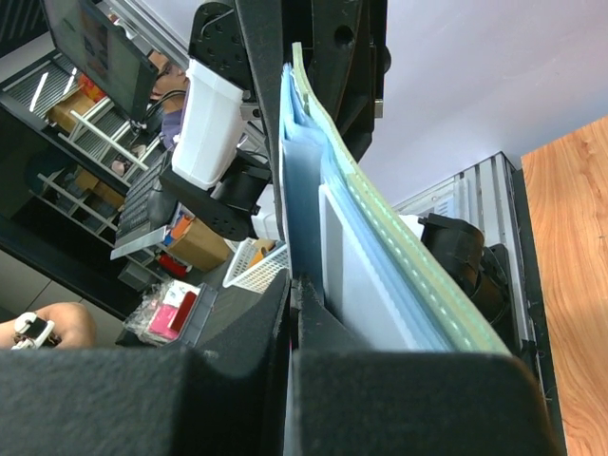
Query: How far back from the lens is point [402, 59] (cm)?
Result: 62 cm
Query: How far back from the lens is point [589, 361] (cm)?
Result: 39 cm
Query: How far back from the lens is point [87, 171] (cm)?
Result: 422 cm
Query: How far back from the lens is point [195, 105] (cm)?
Result: 37 cm
Query: How far back from the lens is point [25, 43] (cm)?
Result: 402 cm
Query: How far back from the lens is point [430, 229] (cm)?
Result: 45 cm
Query: Point [25, 43] is how far from point [430, 229] (cm)?
Result: 493 cm
